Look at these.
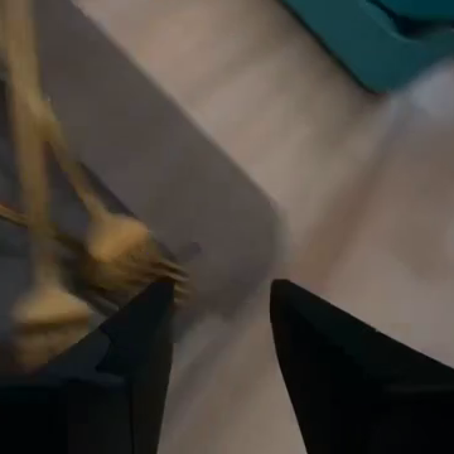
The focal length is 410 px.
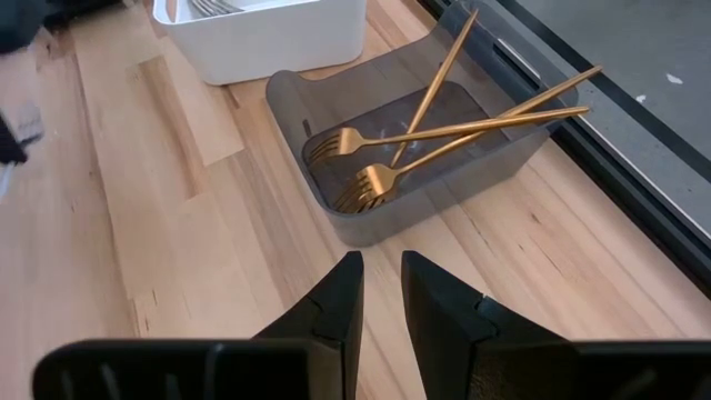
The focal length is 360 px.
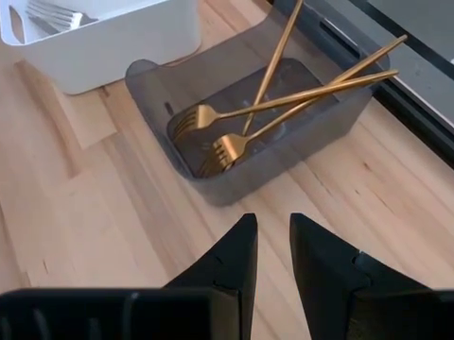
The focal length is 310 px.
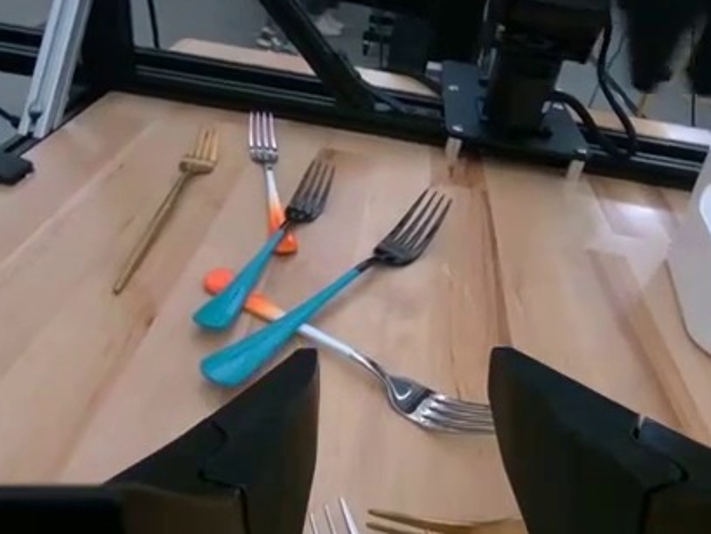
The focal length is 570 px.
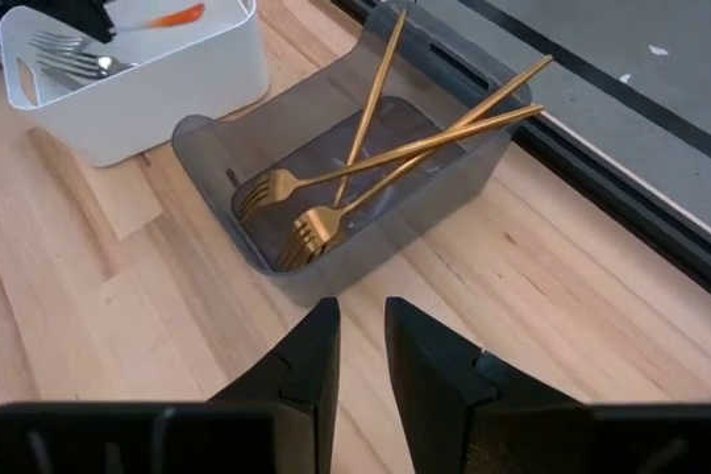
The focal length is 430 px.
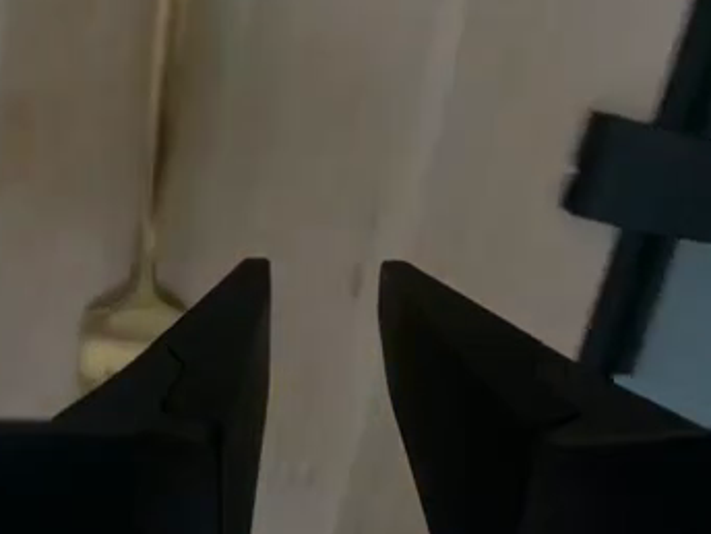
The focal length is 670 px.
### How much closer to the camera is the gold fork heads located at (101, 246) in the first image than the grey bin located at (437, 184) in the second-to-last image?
7.3 cm

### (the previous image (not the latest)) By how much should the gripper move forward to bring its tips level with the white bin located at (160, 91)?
roughly 25.3 cm

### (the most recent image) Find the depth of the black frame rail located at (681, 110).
roughly 17.5 cm

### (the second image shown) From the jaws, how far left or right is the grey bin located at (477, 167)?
right by 7.5 cm

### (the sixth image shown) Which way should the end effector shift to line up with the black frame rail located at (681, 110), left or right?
right

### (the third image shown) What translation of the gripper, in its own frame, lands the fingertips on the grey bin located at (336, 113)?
right by 6.1 cm / up by 1.3 cm / forward by 15.6 cm

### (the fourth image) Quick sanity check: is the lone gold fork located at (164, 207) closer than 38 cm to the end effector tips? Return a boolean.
true

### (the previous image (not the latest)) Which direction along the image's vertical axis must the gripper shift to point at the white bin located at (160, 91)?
up

